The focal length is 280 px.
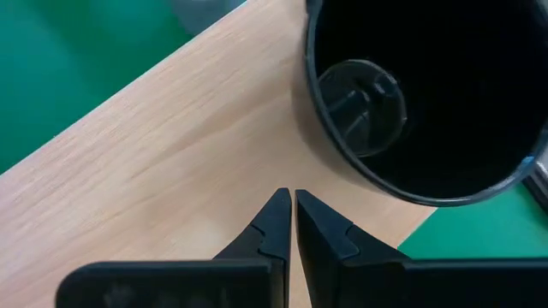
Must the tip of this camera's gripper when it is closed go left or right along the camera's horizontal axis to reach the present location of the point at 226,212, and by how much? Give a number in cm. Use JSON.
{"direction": "left", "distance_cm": 4.1}

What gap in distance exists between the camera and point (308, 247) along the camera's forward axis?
8.8 cm

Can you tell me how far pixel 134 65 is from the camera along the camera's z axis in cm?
32.2

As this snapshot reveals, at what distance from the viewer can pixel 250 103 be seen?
18.6cm

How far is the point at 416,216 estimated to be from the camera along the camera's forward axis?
19.2cm

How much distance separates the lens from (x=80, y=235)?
0.17m

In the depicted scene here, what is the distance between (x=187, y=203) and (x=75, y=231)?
68 mm

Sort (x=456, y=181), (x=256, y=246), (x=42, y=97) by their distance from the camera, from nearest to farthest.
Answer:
(x=256, y=246)
(x=456, y=181)
(x=42, y=97)

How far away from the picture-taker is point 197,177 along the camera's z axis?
17.9 centimetres

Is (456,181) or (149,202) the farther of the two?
(149,202)

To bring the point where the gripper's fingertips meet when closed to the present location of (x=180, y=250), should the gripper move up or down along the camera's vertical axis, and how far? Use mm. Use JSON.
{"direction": "down", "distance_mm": 41}

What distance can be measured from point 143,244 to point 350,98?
6.33 inches

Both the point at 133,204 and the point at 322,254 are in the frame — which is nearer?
the point at 322,254

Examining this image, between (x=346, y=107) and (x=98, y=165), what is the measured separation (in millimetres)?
162

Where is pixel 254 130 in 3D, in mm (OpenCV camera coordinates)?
(-12, -16, 186)

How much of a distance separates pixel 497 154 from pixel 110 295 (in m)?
0.15

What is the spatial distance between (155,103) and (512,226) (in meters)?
0.45

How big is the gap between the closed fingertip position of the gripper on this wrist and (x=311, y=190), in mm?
79

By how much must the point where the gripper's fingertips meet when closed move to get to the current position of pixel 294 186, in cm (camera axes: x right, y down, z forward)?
(0.4, 0.2, 7.7)

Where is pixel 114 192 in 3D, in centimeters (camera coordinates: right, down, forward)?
(-9.9, 2.3, 17.3)

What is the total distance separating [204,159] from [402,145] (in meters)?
0.13

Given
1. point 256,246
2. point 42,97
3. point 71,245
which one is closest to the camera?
point 256,246

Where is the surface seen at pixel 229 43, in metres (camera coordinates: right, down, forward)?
(-0.030, -0.076, 0.188)

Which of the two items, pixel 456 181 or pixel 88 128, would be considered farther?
pixel 88 128

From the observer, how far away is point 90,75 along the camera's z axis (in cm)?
31.4

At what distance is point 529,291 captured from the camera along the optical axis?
36mm

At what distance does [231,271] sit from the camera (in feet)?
0.11
